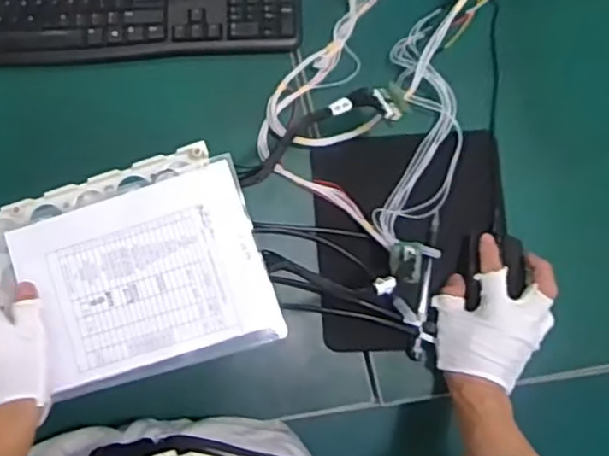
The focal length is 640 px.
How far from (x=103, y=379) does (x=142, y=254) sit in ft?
0.374

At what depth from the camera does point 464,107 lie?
30.91 inches

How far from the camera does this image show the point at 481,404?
2.195 feet

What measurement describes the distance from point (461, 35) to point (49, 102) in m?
0.482

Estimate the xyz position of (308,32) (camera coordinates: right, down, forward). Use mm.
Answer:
(-1, -229, 779)

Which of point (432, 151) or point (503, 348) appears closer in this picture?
point (503, 348)

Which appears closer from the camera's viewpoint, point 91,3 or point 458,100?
point 91,3

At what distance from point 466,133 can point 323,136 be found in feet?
0.492

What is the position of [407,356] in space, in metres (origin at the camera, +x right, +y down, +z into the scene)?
(0.102, 0.138, 0.739)

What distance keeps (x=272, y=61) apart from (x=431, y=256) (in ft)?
0.909

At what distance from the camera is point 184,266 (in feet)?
1.829

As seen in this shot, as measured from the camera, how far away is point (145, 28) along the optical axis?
0.722m

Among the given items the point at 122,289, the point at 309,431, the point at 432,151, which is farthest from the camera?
the point at 309,431

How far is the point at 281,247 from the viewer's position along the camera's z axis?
29.25 inches

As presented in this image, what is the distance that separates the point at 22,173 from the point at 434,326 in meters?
0.492

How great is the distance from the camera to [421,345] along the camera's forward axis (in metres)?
0.734

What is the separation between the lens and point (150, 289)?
21.70 inches

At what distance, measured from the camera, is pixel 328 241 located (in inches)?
29.27

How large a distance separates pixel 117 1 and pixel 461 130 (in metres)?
0.411

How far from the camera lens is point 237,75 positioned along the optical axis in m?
0.743

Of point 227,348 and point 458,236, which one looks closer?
point 227,348

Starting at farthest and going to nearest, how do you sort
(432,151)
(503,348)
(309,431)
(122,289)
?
(309,431) > (432,151) > (503,348) > (122,289)

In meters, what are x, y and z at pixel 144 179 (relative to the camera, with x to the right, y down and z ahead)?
(-0.144, -0.044, 0.570)
